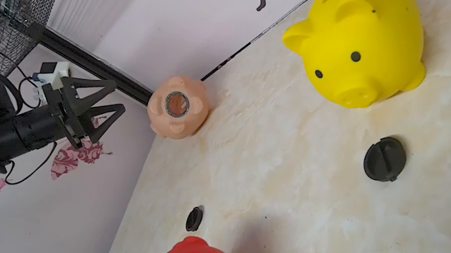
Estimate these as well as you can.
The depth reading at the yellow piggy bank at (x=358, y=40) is 25cm.
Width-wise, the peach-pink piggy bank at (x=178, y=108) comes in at 11cm.
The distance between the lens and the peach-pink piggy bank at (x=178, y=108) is 64cm.
